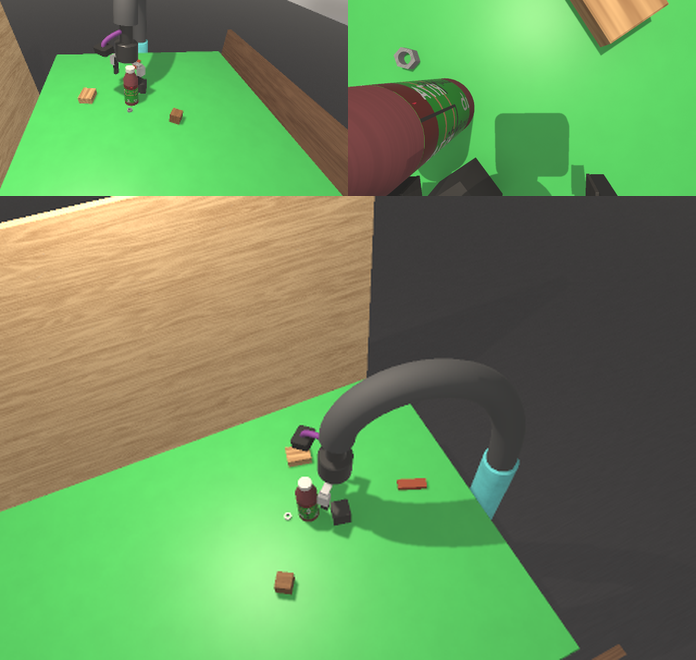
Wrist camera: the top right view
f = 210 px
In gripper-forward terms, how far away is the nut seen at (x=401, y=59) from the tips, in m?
~0.058 m.
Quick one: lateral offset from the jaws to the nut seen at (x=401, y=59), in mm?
Left by 91 mm.
